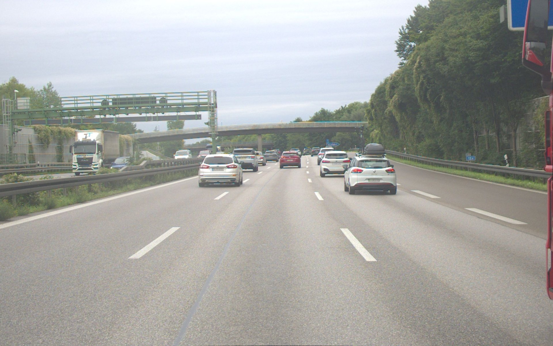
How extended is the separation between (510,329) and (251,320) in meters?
2.33

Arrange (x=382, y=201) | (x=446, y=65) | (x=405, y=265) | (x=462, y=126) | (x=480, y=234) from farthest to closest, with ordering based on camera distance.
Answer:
(x=462, y=126) > (x=446, y=65) > (x=382, y=201) > (x=480, y=234) > (x=405, y=265)

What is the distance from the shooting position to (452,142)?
77684mm

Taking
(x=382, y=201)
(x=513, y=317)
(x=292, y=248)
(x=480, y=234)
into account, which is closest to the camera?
(x=513, y=317)

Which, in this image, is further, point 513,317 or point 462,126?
point 462,126

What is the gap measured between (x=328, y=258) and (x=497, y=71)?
4594 cm

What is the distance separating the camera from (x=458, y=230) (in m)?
19.4

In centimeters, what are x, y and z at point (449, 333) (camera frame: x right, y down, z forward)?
(149, 139, 841)

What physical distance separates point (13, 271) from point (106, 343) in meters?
5.06

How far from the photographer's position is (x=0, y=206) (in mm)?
21549

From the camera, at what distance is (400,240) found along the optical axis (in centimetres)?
1737

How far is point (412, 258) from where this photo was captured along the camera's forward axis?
14.5 m

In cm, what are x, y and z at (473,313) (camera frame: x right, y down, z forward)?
(190, 136, 944)

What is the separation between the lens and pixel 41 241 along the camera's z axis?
1683cm

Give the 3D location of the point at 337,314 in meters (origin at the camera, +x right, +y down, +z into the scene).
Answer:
(0.60, 1.37, 9.39)

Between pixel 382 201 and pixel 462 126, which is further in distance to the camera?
pixel 462 126

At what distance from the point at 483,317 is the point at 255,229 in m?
10.3

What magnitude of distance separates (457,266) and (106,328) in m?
6.27

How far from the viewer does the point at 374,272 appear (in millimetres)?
12709

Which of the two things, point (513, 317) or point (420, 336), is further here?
point (513, 317)

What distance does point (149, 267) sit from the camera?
13.1 metres

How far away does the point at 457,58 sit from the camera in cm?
5721

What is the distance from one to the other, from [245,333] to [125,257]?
20.4 feet
